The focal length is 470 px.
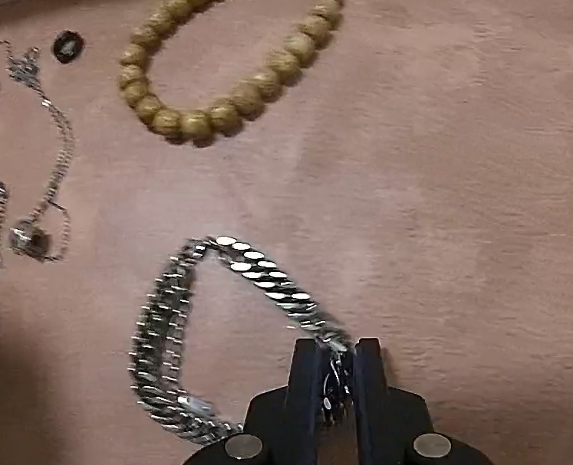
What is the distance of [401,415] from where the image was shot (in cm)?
9.0

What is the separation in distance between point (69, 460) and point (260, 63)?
14.9cm

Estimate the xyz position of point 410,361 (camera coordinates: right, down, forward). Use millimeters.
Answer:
(35, 37, 128)

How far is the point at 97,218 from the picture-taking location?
15.0 cm

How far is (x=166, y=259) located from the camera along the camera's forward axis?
14.3 cm

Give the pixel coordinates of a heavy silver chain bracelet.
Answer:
(171,326)

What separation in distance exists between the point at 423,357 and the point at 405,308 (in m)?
0.015

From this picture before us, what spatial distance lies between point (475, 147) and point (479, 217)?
0.92 inches

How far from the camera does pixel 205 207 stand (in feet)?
0.477

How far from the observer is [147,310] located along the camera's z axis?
14.0 centimetres

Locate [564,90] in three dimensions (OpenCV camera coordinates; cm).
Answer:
(9.7, -5.1, 14.0)

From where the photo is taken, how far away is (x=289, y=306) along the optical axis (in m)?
0.135

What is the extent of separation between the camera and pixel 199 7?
0.538 ft

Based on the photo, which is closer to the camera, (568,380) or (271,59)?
(568,380)

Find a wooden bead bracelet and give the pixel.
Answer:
[225,50]

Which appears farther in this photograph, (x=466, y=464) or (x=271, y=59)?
(x=271, y=59)

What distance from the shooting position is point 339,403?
4.92 inches

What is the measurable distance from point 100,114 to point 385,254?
0.111 meters

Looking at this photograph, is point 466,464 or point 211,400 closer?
point 466,464
